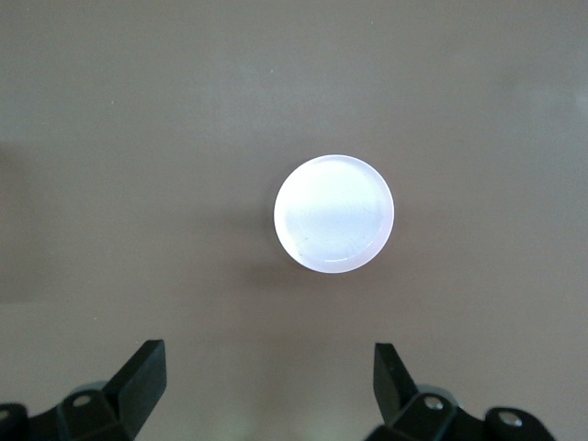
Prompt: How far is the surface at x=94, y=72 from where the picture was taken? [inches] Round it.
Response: 20

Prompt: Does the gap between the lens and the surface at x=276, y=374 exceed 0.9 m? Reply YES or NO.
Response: NO.

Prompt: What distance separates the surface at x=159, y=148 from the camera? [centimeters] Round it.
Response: 54

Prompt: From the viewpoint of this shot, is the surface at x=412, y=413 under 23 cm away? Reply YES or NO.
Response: YES.

